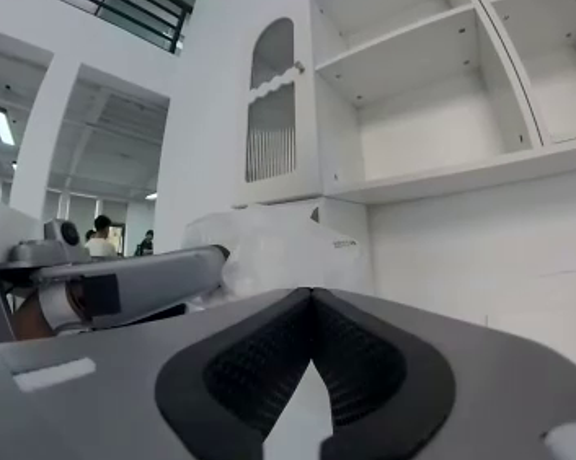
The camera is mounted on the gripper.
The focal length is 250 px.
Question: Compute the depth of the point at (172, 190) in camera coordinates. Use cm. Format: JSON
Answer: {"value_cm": 159.8}

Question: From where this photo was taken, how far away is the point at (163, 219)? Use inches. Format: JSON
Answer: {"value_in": 65.2}

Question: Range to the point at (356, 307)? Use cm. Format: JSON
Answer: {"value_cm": 10.4}

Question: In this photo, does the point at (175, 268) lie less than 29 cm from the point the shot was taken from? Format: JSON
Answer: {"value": true}

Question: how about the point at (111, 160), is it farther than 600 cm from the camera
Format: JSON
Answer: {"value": false}

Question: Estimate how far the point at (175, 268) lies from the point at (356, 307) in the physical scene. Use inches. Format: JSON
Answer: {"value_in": 3.6}

